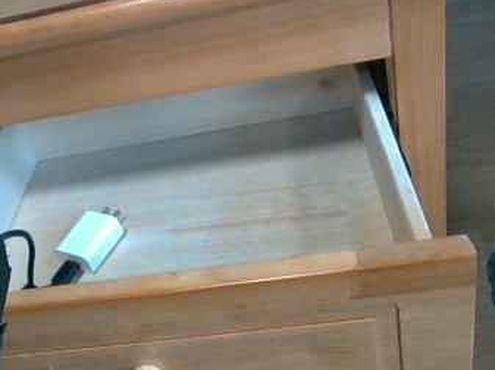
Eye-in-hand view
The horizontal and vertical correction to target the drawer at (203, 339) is 0 cm to the left and 19 cm down.
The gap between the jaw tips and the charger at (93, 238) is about 39 cm.
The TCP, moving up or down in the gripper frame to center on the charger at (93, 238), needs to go 25 cm down.
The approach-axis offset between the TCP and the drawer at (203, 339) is 14 cm.
